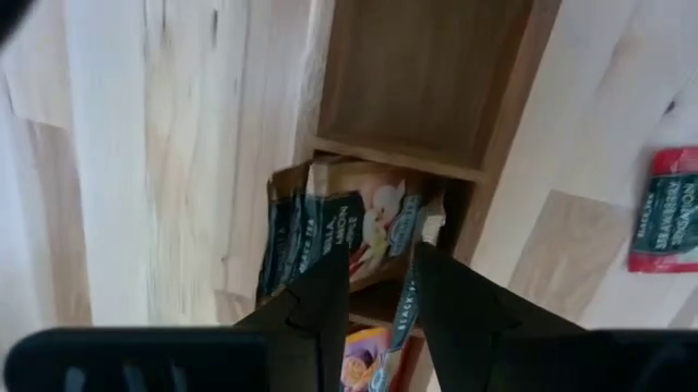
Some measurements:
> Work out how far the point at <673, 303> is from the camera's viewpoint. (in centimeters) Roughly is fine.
approximately 19cm
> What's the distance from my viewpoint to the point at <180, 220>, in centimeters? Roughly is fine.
approximately 21cm
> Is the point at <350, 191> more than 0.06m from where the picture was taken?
yes
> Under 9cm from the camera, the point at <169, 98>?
no
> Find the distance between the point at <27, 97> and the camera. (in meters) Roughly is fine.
approximately 0.20m
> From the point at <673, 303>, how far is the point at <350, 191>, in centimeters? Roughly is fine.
approximately 19cm
